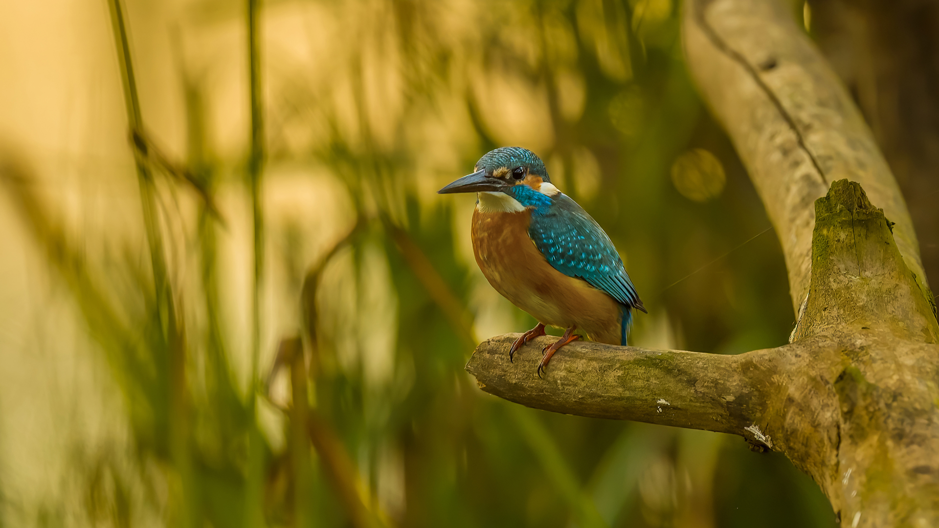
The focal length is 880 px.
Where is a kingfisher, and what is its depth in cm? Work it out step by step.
Location: (547, 252)
Endpoints: (479, 160), (612, 344)
Size in pixels = √((612 − 479)² + (344 − 160)²) = 227 px
True size ≈ 11.5 cm
Depth = focal length × true size / size in pixels = 880 × 11.5 / 227 = 44.6 cm
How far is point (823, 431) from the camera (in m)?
0.33
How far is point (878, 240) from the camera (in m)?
0.39
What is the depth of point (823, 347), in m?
0.35
